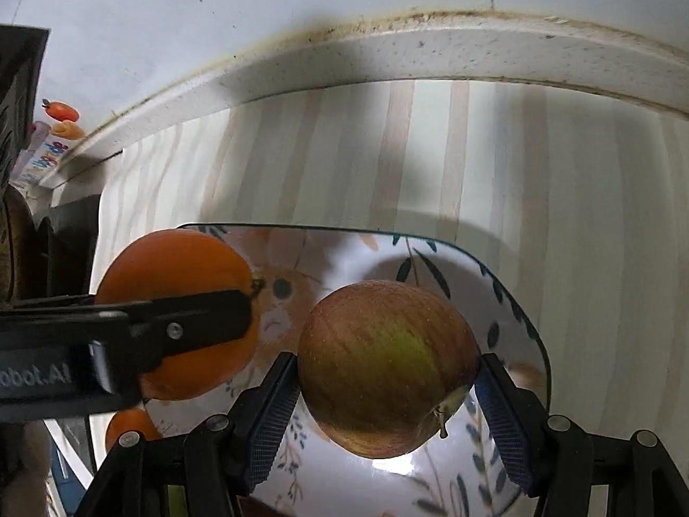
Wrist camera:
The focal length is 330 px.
For the red-green apple, the width is 5.8 cm.
The camera sees the orange at a depth of 13.0 cm.
The 3D distance between the orange located at (179, 264) and the red-green apple located at (384, 364) comes to 10.8 cm.
